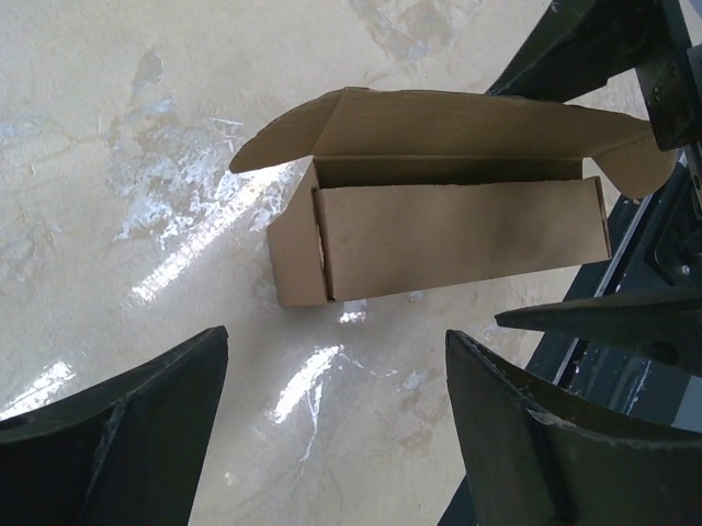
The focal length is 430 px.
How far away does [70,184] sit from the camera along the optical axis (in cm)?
23.1

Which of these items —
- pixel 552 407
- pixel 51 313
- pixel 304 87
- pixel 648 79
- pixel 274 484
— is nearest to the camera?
pixel 552 407

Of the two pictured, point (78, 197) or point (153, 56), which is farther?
point (153, 56)

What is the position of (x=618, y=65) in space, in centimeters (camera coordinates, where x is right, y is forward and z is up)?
(10.5, 17.0, 8.1)

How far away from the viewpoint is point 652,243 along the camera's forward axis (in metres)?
0.401

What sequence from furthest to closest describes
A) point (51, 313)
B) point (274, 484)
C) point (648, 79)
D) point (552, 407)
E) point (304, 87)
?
1. point (304, 87)
2. point (274, 484)
3. point (51, 313)
4. point (648, 79)
5. point (552, 407)

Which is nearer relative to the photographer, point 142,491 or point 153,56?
point 142,491

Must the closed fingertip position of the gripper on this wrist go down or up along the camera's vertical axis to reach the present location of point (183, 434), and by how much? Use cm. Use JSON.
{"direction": "down", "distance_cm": 1.9}

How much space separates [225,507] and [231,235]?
0.156 metres

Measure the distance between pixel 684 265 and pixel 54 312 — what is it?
510 millimetres

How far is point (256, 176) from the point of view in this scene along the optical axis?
0.271m

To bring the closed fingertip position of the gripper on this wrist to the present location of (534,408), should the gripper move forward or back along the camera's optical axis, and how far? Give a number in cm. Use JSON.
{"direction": "back", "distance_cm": 6.8}

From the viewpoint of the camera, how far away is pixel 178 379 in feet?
0.347

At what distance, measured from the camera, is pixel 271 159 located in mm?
179

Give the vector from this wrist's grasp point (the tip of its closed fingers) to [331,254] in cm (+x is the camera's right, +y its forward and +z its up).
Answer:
(-0.3, 3.3, 2.9)

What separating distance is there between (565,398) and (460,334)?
5.0 centimetres

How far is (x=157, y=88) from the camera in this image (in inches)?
10.06

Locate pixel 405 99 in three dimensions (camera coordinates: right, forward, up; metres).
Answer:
(0.017, 0.153, 0.060)

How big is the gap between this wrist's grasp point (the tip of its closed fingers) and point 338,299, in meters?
0.034

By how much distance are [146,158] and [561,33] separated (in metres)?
0.219

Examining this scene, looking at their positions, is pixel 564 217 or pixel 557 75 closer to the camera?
pixel 557 75

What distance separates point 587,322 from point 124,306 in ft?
0.736

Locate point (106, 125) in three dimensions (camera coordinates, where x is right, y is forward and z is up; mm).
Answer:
(-144, 242, 81)

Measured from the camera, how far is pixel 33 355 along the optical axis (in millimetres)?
213

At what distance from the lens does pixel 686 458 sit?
0.044 metres

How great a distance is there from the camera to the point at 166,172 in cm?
25.0

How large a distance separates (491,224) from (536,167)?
55mm
